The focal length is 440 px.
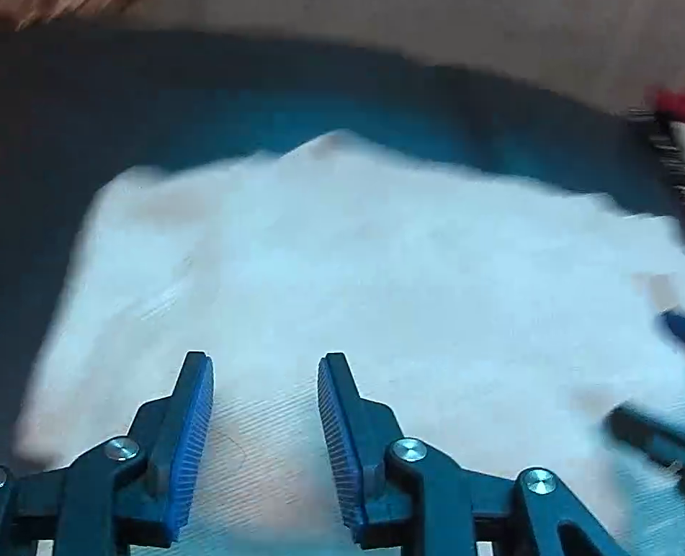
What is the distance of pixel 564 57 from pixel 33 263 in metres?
0.759

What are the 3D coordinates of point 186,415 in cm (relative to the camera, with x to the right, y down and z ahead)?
(-3.4, 3.1, 9.1)

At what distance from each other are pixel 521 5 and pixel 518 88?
0.183 meters

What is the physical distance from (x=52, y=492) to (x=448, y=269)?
0.591 feet

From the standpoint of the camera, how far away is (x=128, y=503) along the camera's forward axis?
6.5 cm

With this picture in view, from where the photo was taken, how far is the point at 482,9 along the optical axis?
0.549 m

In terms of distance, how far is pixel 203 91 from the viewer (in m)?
0.338

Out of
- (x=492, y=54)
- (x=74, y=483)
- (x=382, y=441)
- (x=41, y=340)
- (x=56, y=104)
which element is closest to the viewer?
(x=74, y=483)

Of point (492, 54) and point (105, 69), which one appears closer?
point (105, 69)

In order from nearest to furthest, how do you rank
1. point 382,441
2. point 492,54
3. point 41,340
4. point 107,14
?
point 382,441
point 41,340
point 107,14
point 492,54

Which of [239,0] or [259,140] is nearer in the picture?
[259,140]

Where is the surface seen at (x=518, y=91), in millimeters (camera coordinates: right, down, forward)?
(226, -221, 484)

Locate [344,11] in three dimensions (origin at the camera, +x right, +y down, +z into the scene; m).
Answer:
(0.016, -0.381, 0.557)

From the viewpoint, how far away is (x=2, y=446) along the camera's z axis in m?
0.143

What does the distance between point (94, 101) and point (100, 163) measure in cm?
8.9

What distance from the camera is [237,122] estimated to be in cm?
31.8

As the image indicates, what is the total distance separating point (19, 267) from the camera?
7.79 inches

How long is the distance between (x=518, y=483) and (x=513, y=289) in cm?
14.4

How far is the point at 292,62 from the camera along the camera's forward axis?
401mm

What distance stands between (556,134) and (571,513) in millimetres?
462

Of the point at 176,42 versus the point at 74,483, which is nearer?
the point at 74,483

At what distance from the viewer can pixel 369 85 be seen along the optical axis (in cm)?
39.8

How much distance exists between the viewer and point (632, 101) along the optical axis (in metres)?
0.651
